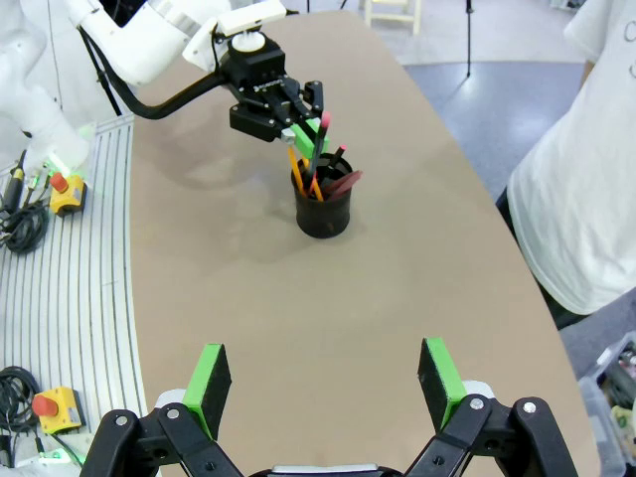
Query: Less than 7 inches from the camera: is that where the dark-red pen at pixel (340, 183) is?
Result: no
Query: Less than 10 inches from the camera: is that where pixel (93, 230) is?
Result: no
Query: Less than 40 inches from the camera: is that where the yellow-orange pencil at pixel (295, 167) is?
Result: yes
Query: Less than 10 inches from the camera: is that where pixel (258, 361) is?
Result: no
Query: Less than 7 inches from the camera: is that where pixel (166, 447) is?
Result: yes
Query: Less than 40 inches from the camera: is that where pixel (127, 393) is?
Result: yes
